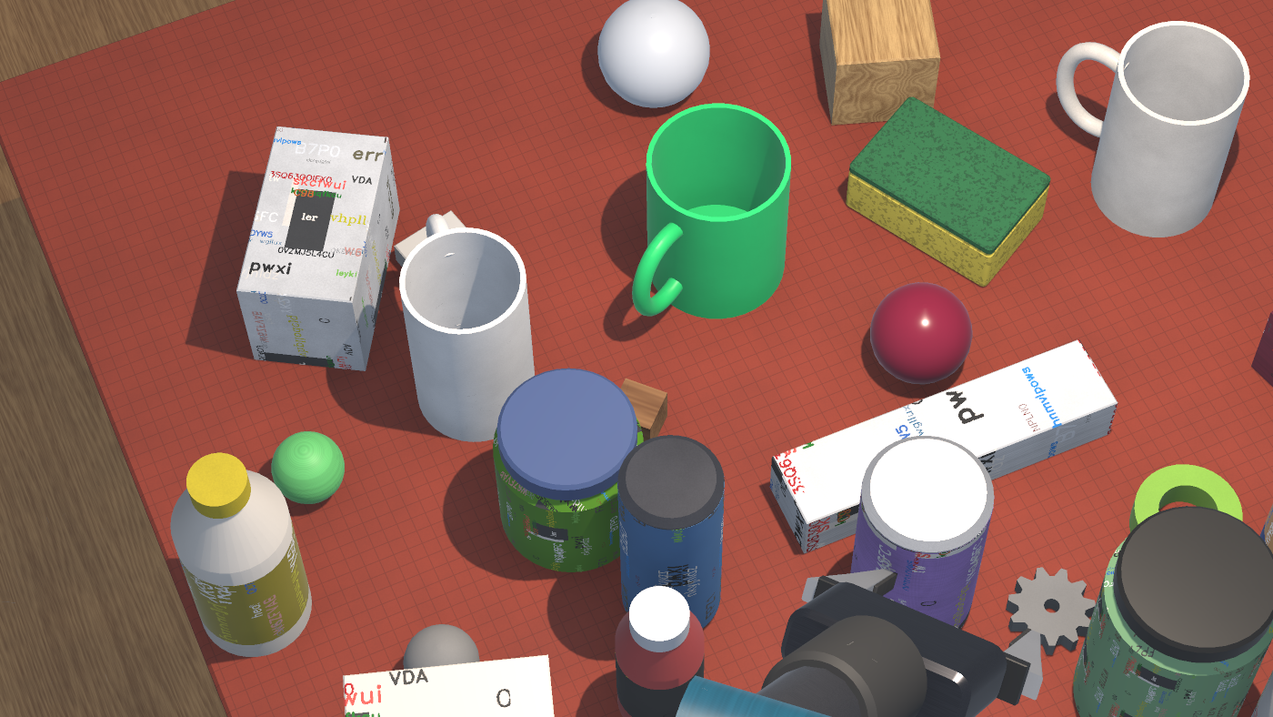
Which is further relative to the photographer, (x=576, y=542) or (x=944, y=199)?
(x=944, y=199)

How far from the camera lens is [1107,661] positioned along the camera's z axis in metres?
1.29

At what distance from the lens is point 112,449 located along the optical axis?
2.25m

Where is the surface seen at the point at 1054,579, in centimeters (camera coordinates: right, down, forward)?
(22.3, 11.8, 139.7)

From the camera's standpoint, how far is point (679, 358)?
1.49m

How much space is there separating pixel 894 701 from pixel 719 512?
18.5 cm

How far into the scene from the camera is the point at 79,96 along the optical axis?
1586mm

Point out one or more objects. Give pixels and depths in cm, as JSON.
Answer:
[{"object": "box", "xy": [319, 248], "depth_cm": 143.8}, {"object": "block", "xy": [877, 57], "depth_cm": 151.8}]

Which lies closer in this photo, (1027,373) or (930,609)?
(930,609)

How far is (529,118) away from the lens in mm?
1574

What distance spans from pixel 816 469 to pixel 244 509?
312 millimetres

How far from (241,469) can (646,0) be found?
1.366 feet

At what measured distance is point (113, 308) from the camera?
150.7 centimetres

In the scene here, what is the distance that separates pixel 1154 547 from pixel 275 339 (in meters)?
0.51

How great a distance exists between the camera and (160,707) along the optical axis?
2128 mm

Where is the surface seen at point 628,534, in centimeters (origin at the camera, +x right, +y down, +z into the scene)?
(-0.4, 8.8, 131.1)

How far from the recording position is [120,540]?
2208 mm

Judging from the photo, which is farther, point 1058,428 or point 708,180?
point 708,180
